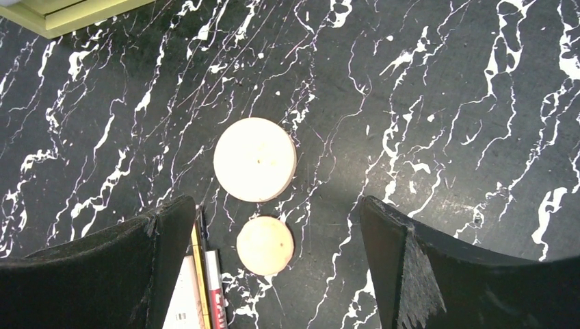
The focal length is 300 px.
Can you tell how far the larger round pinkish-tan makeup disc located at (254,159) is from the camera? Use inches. I'd say 12.1 in.
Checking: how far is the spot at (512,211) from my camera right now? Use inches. Estimated at 10.2 in.
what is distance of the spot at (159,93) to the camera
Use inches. 14.0 in.
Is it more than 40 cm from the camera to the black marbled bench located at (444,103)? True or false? False.
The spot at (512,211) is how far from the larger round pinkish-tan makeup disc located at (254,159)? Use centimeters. They're about 24.2 cm apart.
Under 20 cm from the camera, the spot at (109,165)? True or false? False.
